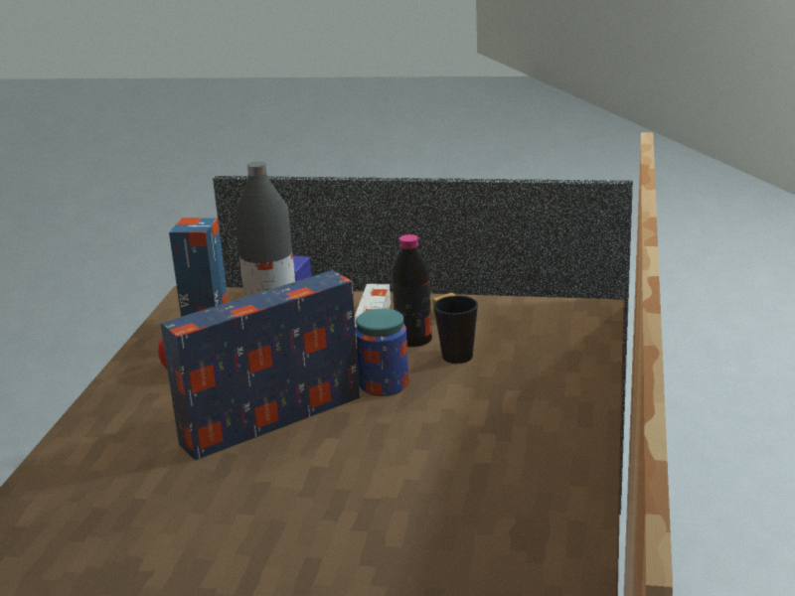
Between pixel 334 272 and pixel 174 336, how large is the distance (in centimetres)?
28.0

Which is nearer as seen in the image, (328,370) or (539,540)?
(539,540)

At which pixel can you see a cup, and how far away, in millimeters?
(456, 327), 1834 millimeters

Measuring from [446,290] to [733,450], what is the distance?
894mm

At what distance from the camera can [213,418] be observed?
1639 millimetres

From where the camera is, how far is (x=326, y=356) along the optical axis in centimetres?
172.0

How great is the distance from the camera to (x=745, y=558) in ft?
8.000

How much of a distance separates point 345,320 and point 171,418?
308 millimetres

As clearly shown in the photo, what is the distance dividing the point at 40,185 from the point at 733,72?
2930mm

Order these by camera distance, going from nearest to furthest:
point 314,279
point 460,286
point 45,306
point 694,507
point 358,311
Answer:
point 314,279 → point 358,311 → point 460,286 → point 694,507 → point 45,306

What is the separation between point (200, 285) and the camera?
6.426 feet

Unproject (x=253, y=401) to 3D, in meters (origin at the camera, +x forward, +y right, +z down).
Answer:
(1.671, -0.208, 0.150)

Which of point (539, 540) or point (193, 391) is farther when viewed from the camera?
point (193, 391)

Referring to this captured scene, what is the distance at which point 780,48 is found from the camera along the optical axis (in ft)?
14.116

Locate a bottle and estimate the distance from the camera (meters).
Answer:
(263,234), 1.873 meters

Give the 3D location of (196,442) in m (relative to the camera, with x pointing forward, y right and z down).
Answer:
(1.636, -0.285, 0.205)

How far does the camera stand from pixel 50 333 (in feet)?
11.881

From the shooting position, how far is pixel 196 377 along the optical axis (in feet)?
5.254

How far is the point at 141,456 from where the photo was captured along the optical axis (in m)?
1.663
